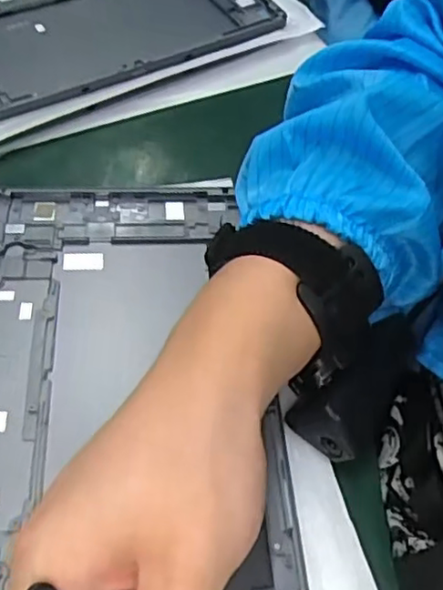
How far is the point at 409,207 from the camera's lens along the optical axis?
259 mm

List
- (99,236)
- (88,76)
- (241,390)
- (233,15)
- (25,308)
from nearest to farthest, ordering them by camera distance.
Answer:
(241,390)
(25,308)
(99,236)
(88,76)
(233,15)

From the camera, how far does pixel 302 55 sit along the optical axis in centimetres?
47.1

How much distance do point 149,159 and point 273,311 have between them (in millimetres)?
193

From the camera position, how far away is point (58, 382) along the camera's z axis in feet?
0.974

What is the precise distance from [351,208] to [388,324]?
0.229ft

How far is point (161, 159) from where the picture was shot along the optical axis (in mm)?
395

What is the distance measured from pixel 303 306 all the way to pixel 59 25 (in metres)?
0.331

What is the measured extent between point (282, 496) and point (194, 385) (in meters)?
0.086

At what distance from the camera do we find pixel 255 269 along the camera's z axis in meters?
0.244

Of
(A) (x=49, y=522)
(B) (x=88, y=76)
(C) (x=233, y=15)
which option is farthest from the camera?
(C) (x=233, y=15)

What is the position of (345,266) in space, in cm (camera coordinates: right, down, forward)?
(4.9, -1.1, 25.4)

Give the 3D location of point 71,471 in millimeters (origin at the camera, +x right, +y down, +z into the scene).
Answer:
(-47, 55, 203)

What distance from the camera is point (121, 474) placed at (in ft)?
0.635

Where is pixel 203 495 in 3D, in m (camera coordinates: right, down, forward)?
(-0.005, 0.060, 0.194)

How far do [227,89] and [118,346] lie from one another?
21.7 centimetres

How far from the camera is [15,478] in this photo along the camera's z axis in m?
0.271

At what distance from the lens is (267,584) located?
0.835ft

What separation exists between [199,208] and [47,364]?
0.128 meters

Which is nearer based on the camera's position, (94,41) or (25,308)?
(25,308)

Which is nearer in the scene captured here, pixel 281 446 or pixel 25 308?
pixel 281 446

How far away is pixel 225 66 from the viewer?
0.445m
